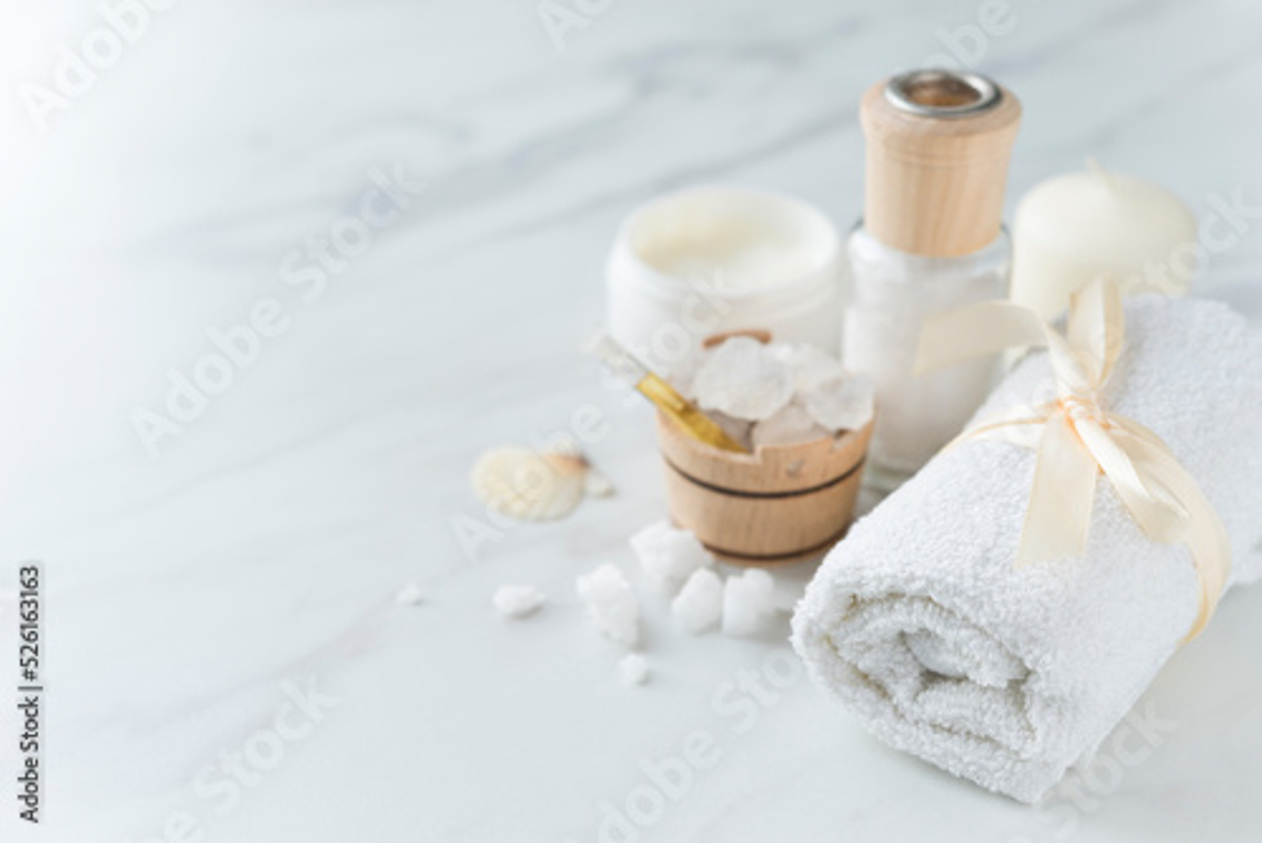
**Question:** Give me the direct distance from the beige ribbon bow at 1084,437 to the white pillar candle at 1099,238.
A: 183 mm
B: 120 mm
**Answer:** B

**Question:** Checking: how far is the beige ribbon bow at 1084,437 from my camera right now?
A: 658 mm
B: 310 mm
**Answer:** A

**Question:** Width of the glass vial at 925,253 please.
A: 95 mm
B: 376 mm
C: 48 mm
D: 189 mm
**Answer:** C

**Question:** From this photo, how wide is the wooden lid at 937,160?
A: 53 mm
B: 27 mm
**Answer:** A

**Question:** How long do you think the cream jar at 723,273 is?
A: 36 mm
B: 77 mm
**Answer:** B

**Question:** Can you estimate how long the glass vial at 925,253 is?
A: 123 mm
B: 72 mm
C: 210 mm
**Answer:** A

**Question:** Can you measure the wooden bowl at 763,493 to the wooden lid at 937,160?
A: 237 mm
B: 107 mm
C: 160 mm
**Answer:** B

